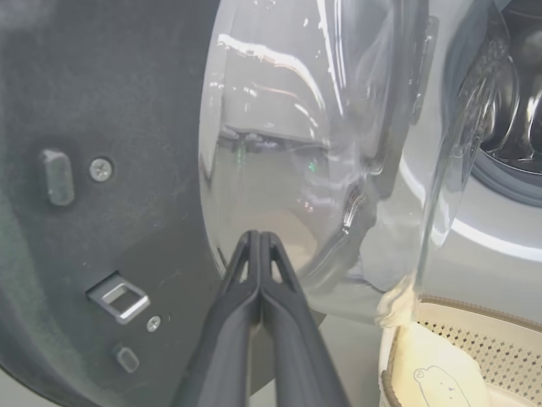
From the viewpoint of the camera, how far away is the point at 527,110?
0.682 metres

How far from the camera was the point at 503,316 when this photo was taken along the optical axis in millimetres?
478

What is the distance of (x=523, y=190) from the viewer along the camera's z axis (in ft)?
1.456

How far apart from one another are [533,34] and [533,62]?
0.051 metres

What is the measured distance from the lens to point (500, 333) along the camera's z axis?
1.590 feet

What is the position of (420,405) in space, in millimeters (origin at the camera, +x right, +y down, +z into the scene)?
(189, 256, 410)

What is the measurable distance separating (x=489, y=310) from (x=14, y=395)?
2.499 ft

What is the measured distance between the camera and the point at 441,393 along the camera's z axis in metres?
0.417

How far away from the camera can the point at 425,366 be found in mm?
443

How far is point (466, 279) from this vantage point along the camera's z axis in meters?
0.523

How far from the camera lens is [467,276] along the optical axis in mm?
519

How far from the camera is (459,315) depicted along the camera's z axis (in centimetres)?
49.7

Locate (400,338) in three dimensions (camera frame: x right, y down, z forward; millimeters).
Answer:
(187, 197, 477)

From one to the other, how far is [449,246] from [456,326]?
12.5 cm

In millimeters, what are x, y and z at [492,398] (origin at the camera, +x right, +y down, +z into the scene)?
(342, 302, 501)
